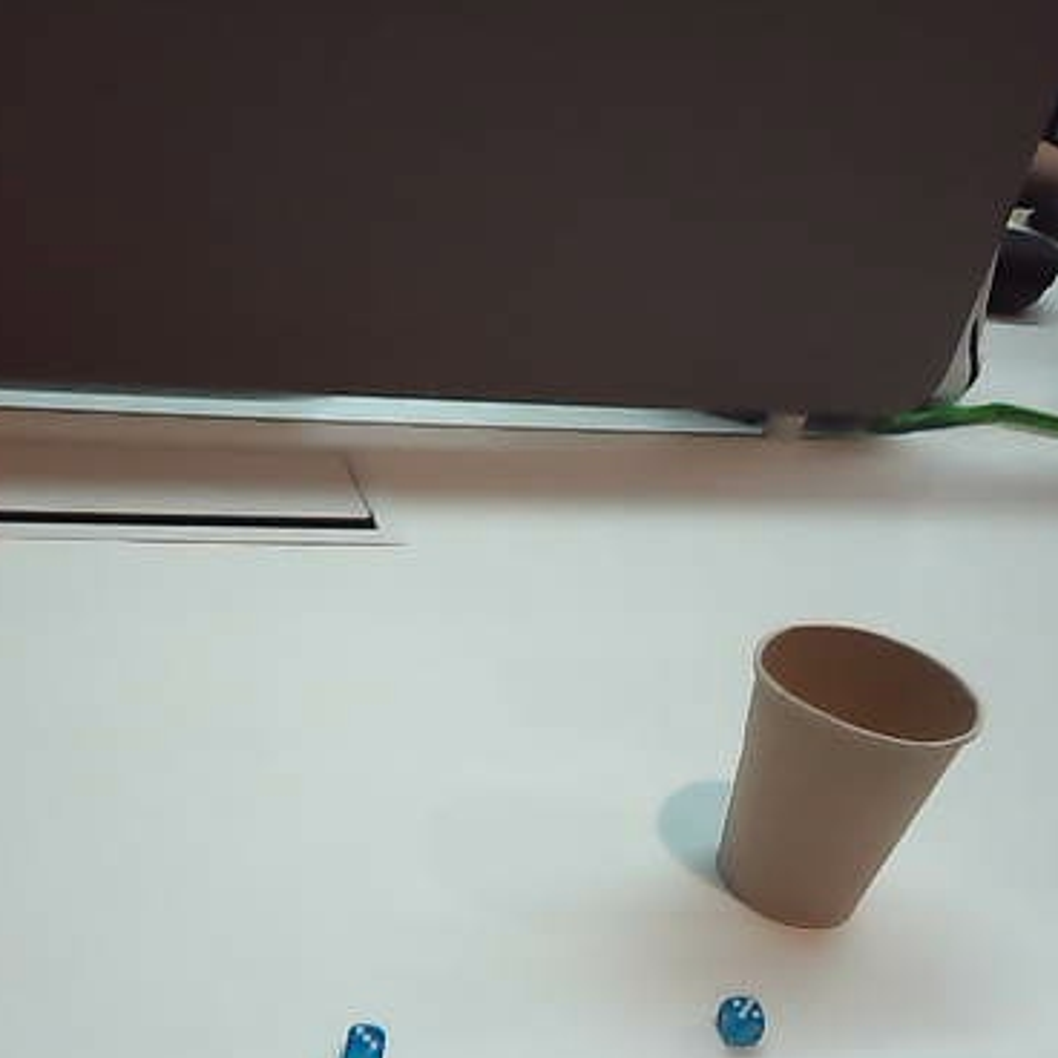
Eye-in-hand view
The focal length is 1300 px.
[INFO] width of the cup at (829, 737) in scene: 6.6 centimetres
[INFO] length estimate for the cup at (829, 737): 10.8 centimetres
